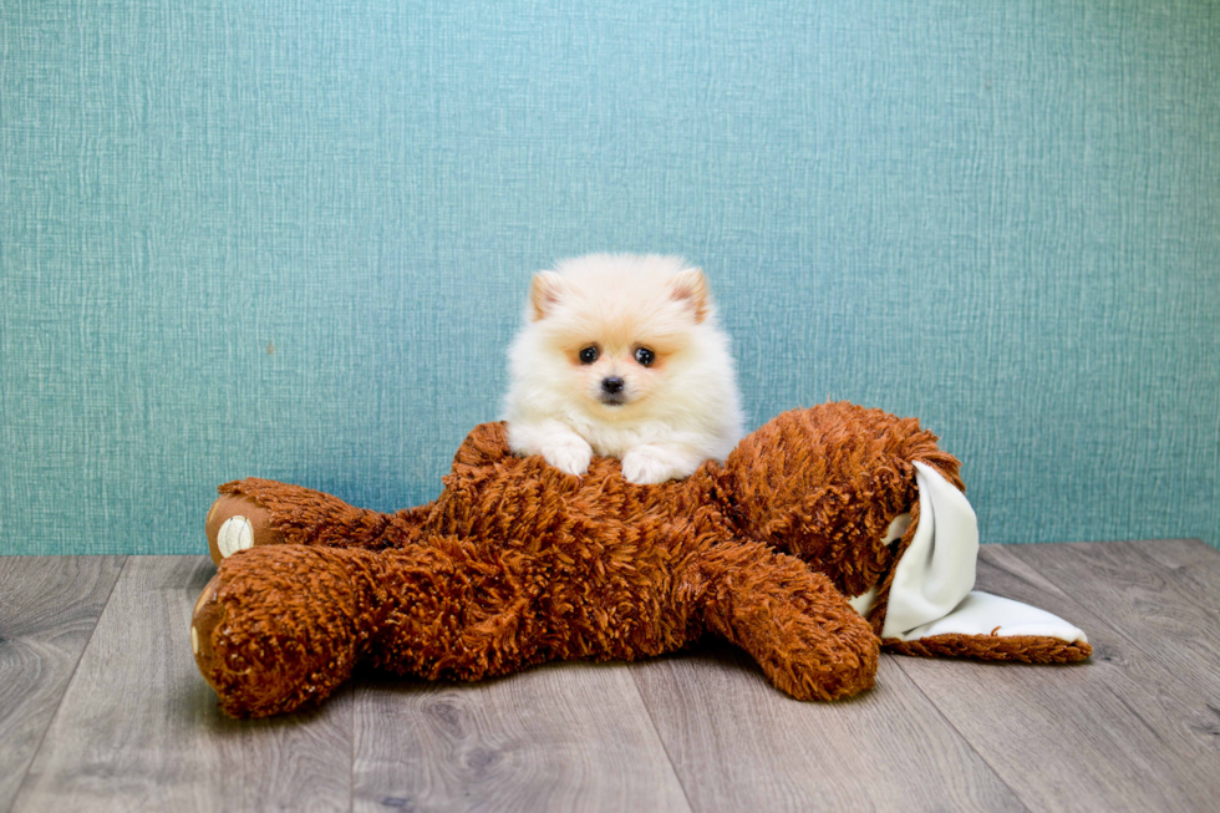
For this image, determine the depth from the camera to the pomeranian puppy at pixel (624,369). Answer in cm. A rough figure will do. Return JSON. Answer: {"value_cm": 91}
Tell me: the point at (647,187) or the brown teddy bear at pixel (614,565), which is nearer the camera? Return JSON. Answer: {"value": "brown teddy bear at pixel (614,565)"}
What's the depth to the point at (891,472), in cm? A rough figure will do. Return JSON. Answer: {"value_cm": 88}
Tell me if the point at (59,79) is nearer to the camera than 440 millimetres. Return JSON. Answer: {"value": false}
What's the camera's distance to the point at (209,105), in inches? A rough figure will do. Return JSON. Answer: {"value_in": 41}
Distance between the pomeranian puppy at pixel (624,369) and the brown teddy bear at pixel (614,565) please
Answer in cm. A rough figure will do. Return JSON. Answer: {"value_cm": 13}
